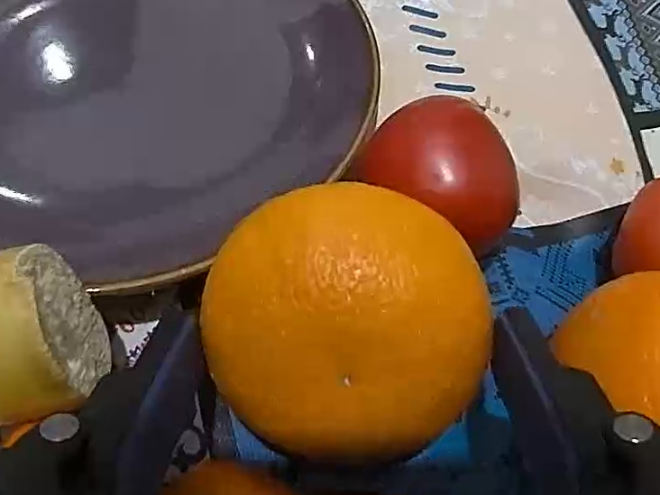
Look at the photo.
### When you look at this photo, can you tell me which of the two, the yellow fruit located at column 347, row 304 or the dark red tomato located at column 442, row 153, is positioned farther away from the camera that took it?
The dark red tomato.

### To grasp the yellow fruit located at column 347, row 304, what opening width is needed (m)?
0.059 metres.

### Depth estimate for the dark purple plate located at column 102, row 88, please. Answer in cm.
18.0 centimetres.

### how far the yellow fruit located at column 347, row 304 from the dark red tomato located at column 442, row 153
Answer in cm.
5.7 centimetres.

